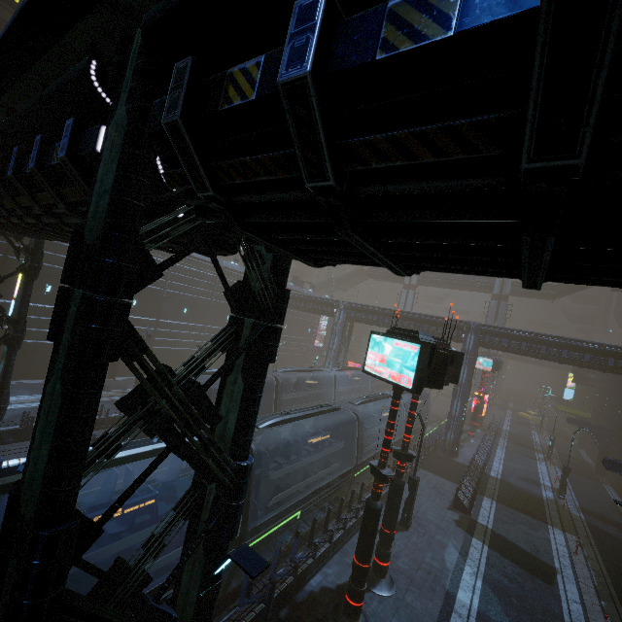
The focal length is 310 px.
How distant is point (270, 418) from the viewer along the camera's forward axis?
40.5 ft

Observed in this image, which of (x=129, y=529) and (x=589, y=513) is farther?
(x=589, y=513)

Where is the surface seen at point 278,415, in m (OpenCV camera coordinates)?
(-1.34, 4.30, 12.79)

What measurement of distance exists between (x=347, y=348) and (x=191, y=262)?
20.3m

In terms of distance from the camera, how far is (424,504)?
18375 mm

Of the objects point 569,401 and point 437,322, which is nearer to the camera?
point 437,322

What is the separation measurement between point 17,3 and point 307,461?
143 feet

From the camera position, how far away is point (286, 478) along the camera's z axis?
14703mm

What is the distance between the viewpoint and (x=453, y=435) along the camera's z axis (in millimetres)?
27625

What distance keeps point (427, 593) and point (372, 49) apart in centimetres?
1644

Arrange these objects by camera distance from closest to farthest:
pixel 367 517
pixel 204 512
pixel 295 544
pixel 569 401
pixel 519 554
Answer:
pixel 204 512 → pixel 367 517 → pixel 295 544 → pixel 519 554 → pixel 569 401

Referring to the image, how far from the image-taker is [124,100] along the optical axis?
3.38 metres

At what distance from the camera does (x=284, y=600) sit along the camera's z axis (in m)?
10.0

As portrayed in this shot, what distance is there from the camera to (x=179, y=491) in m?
9.80

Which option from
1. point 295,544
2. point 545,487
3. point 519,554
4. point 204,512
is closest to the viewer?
point 204,512

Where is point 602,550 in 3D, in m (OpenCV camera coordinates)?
(16.50, 13.58, 17.62)

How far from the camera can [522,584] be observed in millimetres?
13492

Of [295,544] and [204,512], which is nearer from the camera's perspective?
[204,512]

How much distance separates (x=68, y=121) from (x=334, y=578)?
49.8 ft

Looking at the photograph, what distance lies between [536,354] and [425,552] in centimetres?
1889

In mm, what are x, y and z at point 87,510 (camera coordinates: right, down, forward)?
(-5760, 5158, 8031)

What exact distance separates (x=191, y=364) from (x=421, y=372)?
21.0 ft

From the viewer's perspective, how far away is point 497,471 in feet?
86.7
